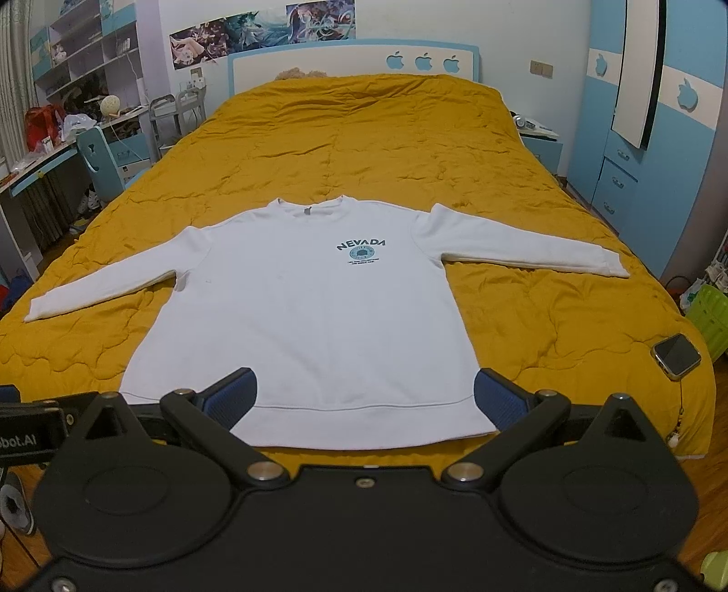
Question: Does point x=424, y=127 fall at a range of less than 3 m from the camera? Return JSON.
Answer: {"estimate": true}

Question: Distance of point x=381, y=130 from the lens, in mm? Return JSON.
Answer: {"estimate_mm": 1270}

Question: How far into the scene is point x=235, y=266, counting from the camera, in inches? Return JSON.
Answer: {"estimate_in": 22}

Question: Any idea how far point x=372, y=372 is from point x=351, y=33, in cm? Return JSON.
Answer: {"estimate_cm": 192}

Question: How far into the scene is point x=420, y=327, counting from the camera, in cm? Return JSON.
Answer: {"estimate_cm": 43}

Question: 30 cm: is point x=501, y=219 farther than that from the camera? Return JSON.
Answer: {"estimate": true}

